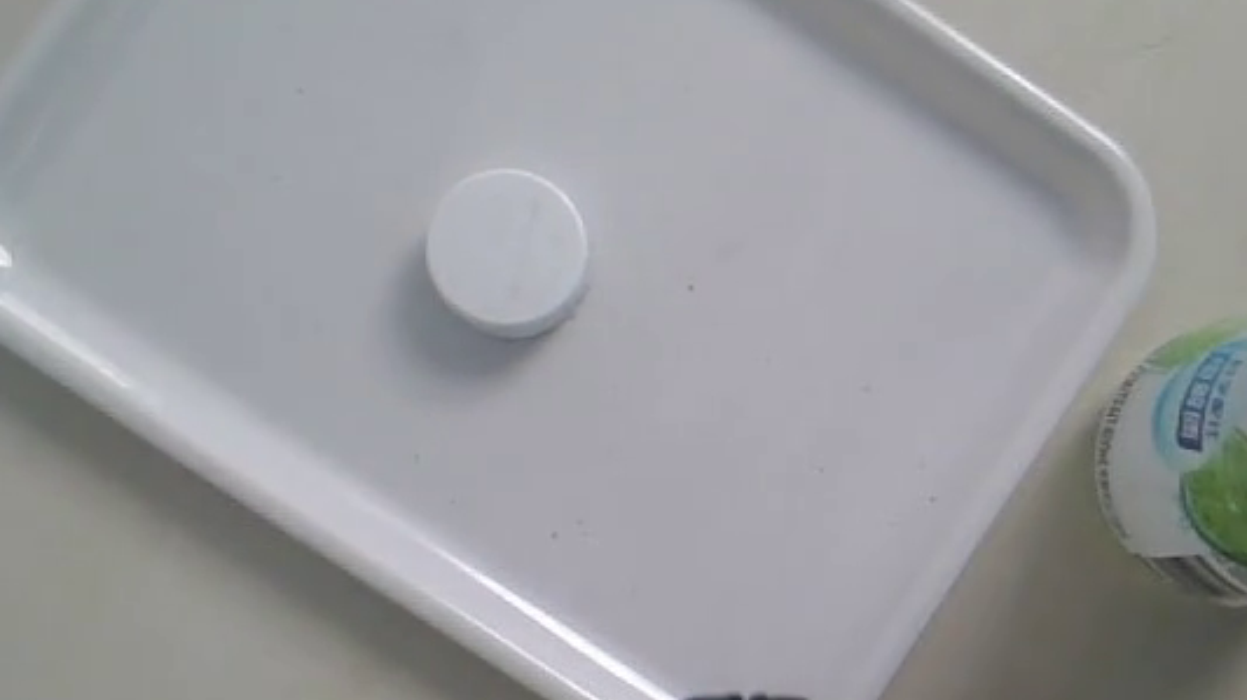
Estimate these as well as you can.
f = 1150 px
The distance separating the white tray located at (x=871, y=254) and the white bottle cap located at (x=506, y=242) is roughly 94 millimeters.
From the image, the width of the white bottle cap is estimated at 39 millimeters.
